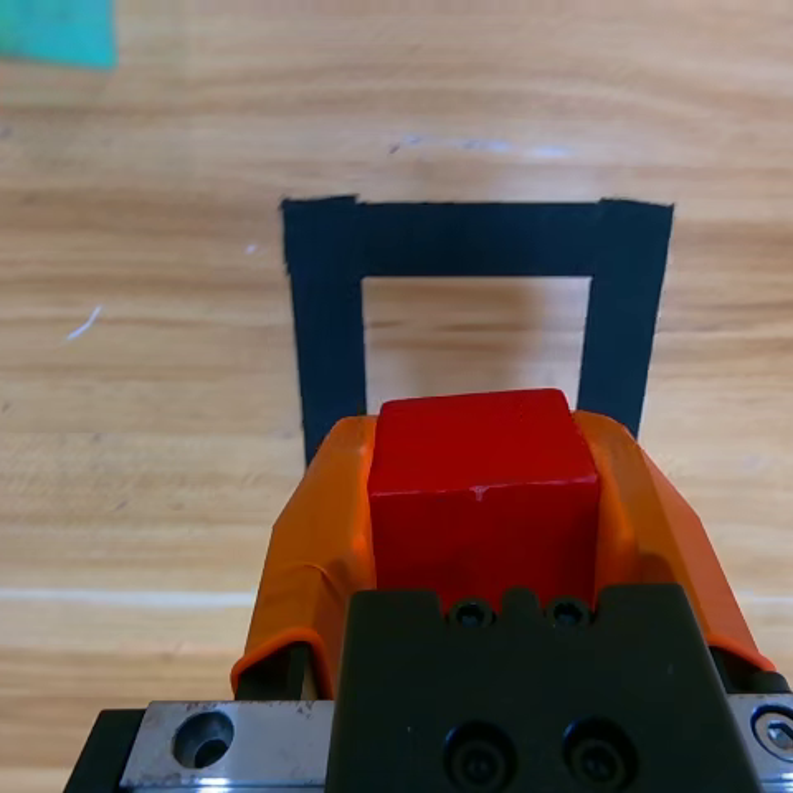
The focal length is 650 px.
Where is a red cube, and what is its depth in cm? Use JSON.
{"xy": [478, 483], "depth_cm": 11.2}
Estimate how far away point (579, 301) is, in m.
0.180
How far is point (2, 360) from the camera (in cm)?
18.7
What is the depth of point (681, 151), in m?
0.164
